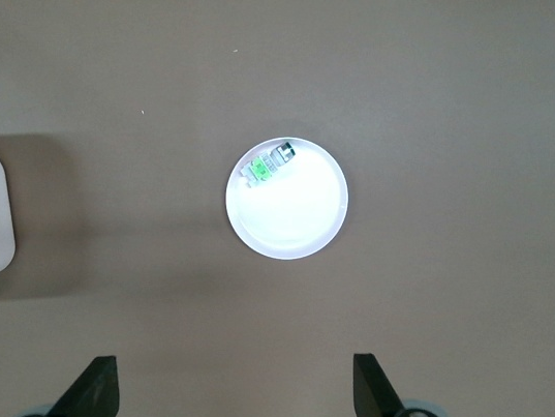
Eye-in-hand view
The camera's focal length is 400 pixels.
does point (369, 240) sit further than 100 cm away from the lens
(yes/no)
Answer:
No
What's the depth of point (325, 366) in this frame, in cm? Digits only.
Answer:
65.4
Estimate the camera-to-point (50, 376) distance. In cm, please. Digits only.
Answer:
63.9
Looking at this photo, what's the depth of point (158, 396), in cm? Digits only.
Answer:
64.9
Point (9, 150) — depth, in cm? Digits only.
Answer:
60.1
